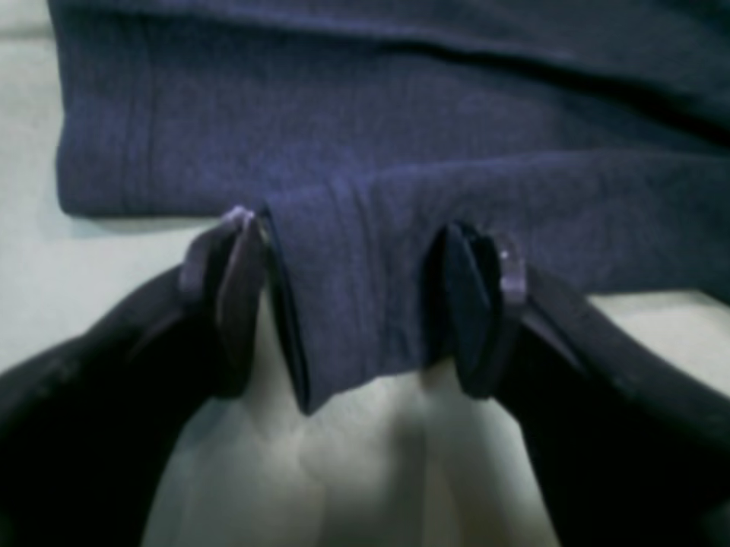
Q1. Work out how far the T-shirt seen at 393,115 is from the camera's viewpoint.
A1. ~12.8 centimetres

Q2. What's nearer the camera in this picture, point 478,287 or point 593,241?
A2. point 478,287

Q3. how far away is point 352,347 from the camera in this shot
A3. ~10.1 centimetres

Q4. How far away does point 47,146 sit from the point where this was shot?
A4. ~10.9 centimetres

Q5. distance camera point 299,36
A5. ~12.4 centimetres

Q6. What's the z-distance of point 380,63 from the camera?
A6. ~13.0 centimetres

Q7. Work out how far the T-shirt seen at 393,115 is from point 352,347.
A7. ~7.3 centimetres

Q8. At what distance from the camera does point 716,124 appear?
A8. ~14.3 centimetres

